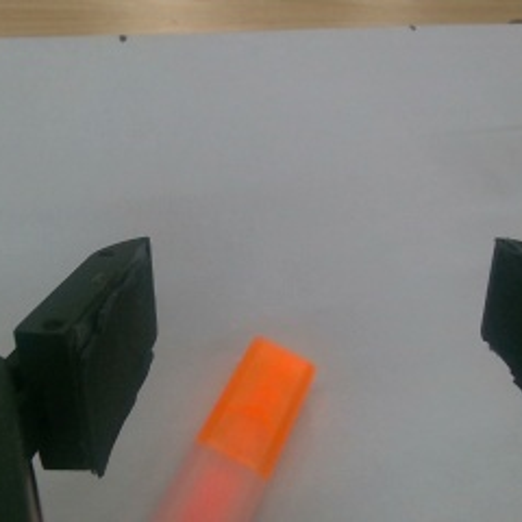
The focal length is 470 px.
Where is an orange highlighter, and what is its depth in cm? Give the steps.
Position in the image: (225, 473)
Endpoints: (204, 426), (275, 464)
Apparent size = √((275 − 204)² + (464 − 426)²) = 81 px
Physical size ≈ 2.4 cm
Distance from the camera = focal length × physical size ÷ apparent size = 470 × 2.4 ÷ 81 = 13.9 cm
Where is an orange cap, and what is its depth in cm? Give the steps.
Position in the image: (251, 420)
Endpoints: (233, 458), (289, 352)
Apparent size = √((289 − 233)² + (458 − 352)²) = 120 px
Physical size ≈ 3.7 cm
Distance from the camera = focal length × physical size ÷ apparent size = 470 × 3.7 ÷ 120 = 14.5 cm
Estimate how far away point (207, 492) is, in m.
0.129
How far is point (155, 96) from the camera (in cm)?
24.6
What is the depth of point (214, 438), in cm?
13.8
